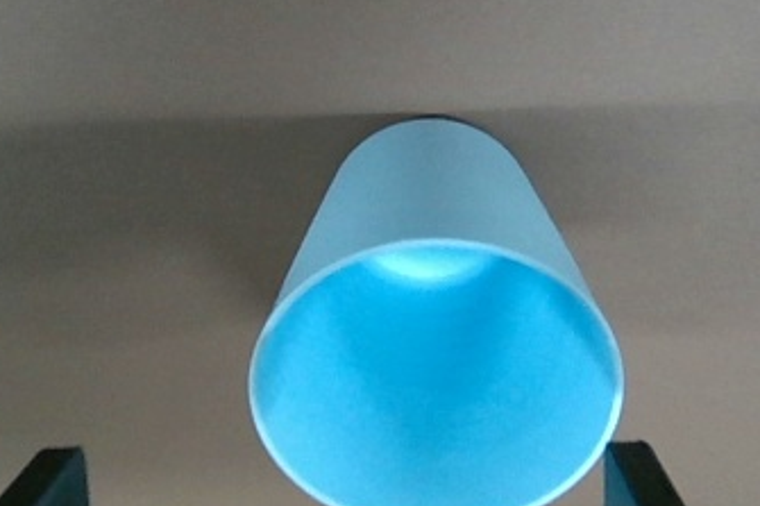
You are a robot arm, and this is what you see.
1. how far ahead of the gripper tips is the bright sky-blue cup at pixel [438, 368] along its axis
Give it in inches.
2.9 in
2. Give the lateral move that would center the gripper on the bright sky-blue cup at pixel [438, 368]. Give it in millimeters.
Right: 20 mm
